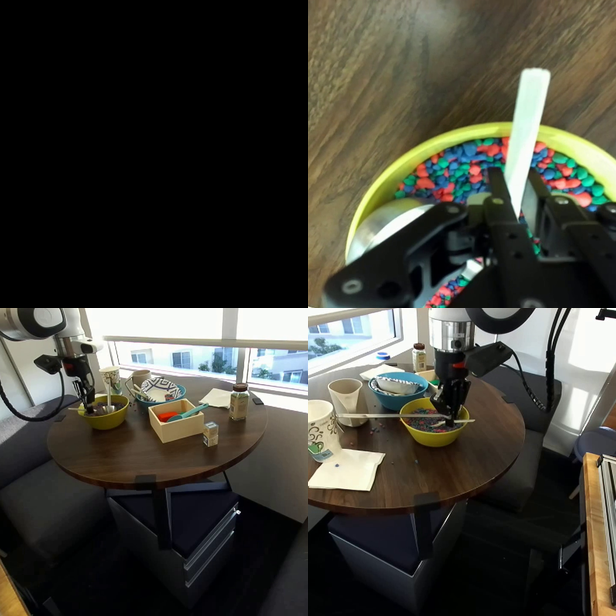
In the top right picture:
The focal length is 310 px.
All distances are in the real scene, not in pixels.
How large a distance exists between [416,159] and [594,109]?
13.0cm

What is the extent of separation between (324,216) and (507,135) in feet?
0.52

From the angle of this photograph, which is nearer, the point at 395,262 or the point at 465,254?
the point at 395,262

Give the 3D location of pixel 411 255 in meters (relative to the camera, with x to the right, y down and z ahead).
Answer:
(-0.016, 0.031, 0.095)

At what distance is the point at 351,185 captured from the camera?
23.3 cm

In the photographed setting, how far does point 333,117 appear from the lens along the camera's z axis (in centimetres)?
21.7

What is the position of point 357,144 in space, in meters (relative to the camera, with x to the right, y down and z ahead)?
(-0.075, -0.007, 0.223)

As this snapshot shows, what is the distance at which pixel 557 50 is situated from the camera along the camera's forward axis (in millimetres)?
206

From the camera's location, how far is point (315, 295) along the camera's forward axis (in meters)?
0.26

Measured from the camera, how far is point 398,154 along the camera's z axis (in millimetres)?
226

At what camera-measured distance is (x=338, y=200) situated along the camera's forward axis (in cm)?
23.6

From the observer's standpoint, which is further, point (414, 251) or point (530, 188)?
point (530, 188)

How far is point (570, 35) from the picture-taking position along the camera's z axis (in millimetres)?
203

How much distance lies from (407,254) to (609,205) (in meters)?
0.08

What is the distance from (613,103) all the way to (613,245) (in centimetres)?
14.9

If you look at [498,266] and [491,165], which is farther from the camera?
[491,165]

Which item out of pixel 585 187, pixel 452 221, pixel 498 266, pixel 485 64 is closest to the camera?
pixel 498 266

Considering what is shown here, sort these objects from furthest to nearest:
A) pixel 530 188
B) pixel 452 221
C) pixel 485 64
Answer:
1. pixel 485 64
2. pixel 530 188
3. pixel 452 221

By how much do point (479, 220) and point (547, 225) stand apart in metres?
0.03

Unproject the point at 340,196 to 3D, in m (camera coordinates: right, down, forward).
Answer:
(-0.092, 0.033, 0.235)

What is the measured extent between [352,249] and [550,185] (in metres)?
0.12

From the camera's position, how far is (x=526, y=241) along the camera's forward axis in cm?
9.6

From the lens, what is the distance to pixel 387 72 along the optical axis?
0.684 feet
